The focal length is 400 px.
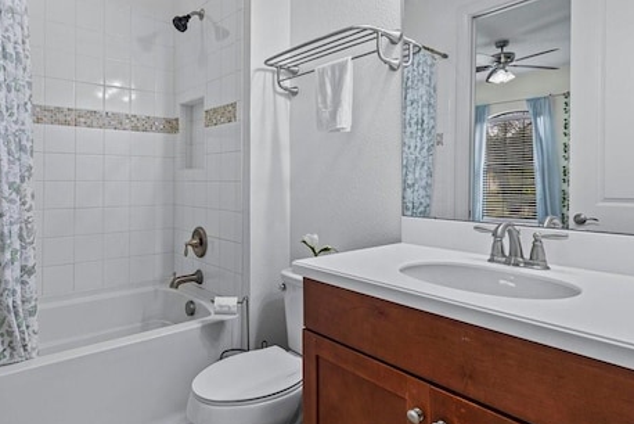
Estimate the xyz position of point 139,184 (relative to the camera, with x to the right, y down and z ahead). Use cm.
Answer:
(-116, -18, 246)

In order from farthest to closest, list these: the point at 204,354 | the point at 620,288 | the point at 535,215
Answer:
1. the point at 204,354
2. the point at 535,215
3. the point at 620,288

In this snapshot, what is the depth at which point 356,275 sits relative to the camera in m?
0.97

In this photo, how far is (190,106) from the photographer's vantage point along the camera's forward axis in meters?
2.53

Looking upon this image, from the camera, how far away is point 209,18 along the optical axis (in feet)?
7.26

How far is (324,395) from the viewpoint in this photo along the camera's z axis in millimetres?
1067

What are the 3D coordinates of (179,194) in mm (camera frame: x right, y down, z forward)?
(-934, -120, 2590)

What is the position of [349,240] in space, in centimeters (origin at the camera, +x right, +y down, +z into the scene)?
(13, 12, 175)

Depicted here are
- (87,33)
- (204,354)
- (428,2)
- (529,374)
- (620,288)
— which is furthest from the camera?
(87,33)

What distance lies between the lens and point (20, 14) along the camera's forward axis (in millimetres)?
1349

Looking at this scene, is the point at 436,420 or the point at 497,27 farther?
the point at 497,27

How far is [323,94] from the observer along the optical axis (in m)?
1.59

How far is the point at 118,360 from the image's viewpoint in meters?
1.51

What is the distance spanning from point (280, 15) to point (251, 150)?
0.71 m

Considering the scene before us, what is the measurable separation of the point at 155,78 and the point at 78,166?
76 centimetres

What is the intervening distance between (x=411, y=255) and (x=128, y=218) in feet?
6.18

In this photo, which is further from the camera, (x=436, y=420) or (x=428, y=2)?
(x=428, y=2)

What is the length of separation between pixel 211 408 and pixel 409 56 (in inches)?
54.5

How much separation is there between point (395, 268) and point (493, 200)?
0.44 metres

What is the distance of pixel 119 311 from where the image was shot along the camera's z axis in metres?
2.31

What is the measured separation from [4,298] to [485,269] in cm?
156

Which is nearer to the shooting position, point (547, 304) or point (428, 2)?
point (547, 304)

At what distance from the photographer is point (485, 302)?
0.78 metres
